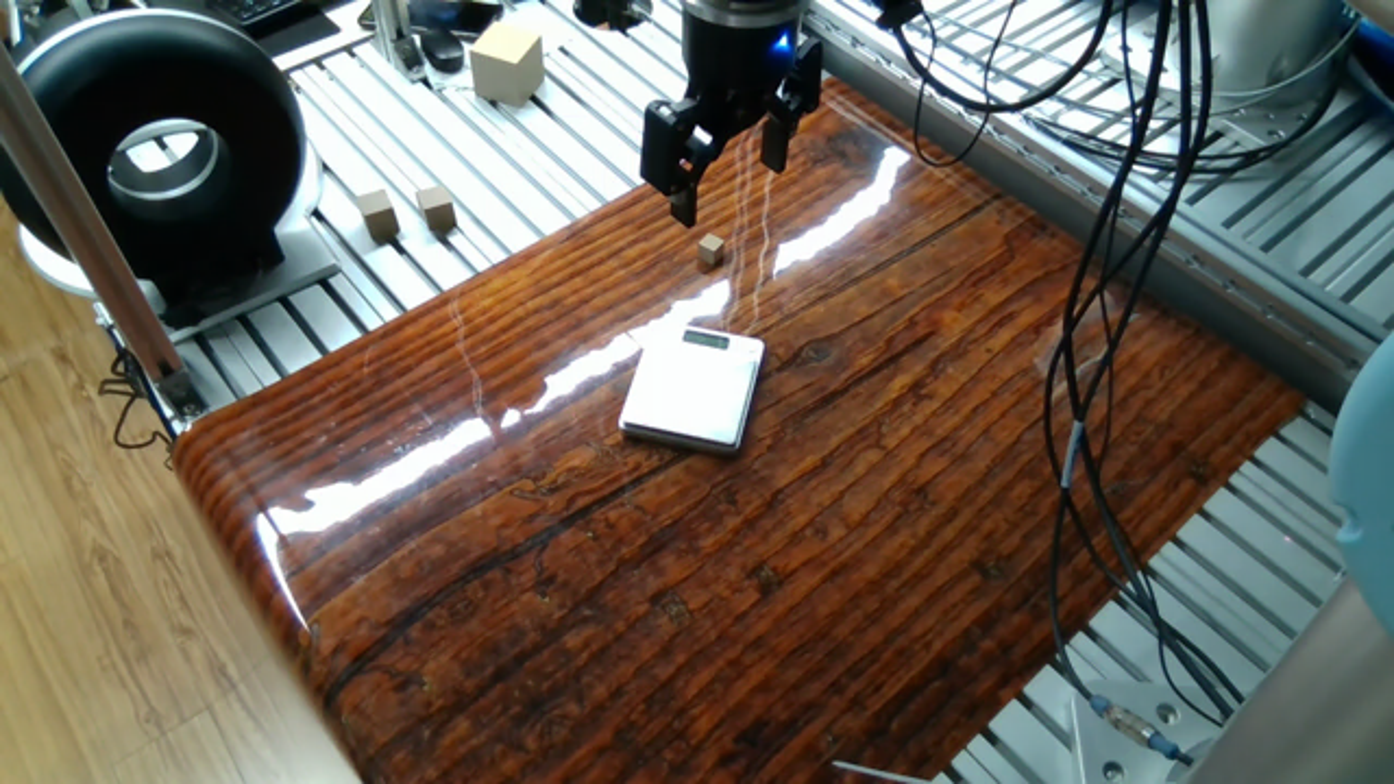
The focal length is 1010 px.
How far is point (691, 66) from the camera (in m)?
0.636
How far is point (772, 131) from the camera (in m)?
0.739
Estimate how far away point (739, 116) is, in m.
0.662
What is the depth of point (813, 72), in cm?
70.0
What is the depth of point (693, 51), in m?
0.627
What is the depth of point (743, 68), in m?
0.619
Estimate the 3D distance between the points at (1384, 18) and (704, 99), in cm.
37.6
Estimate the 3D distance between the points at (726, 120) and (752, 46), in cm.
6.2
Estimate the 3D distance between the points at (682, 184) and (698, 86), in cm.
6.8
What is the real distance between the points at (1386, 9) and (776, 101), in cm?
38.6
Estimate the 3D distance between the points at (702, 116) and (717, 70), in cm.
3.6
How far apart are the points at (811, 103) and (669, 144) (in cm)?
13.6
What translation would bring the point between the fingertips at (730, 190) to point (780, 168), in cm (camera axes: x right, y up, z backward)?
3.8, 1.8, -1.1
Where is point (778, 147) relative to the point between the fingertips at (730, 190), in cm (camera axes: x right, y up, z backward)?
3.5, 3.2, 0.1
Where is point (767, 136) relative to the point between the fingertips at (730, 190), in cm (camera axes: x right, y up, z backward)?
2.7, 4.1, -0.2
